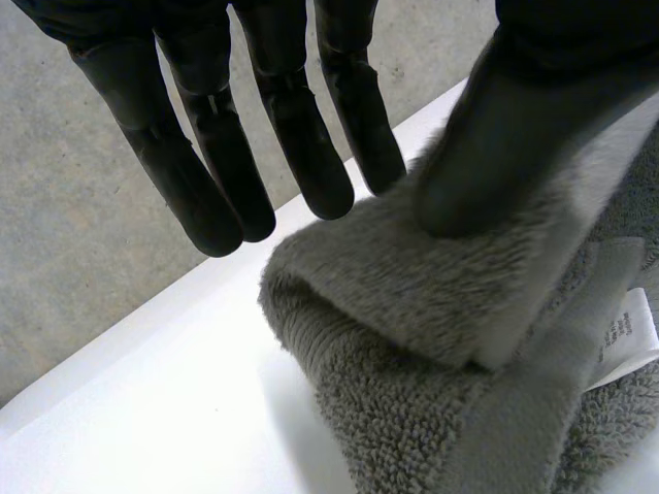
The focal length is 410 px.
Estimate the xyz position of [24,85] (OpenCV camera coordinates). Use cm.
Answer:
(-37.5, -19.9, 49.6)

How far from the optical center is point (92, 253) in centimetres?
55.9

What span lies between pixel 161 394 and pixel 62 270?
1.134 feet

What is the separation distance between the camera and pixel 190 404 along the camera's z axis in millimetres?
273

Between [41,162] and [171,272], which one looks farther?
[171,272]

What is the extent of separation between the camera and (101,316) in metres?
0.578

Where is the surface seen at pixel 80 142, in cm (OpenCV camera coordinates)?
(-32.6, -13.7, 52.9)

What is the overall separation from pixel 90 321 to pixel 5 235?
153mm

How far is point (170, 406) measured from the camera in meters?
0.286

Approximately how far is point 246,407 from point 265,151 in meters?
0.453

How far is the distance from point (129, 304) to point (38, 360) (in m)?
0.139

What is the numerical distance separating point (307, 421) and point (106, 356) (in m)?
0.372

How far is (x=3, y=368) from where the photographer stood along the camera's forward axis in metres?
0.547

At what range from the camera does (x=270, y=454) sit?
19.4 centimetres

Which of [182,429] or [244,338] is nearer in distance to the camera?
[182,429]

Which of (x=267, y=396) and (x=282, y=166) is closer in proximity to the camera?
(x=267, y=396)

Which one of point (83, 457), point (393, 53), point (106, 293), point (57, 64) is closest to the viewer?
point (83, 457)

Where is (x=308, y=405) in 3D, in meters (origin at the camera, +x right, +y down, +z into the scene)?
(-0.011, 0.082, 0.207)

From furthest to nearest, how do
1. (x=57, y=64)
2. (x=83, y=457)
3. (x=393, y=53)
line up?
(x=393, y=53) → (x=57, y=64) → (x=83, y=457)

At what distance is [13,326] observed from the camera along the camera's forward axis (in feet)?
1.776

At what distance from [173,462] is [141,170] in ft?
1.438

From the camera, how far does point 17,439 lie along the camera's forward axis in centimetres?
40.7

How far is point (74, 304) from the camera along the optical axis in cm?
56.3
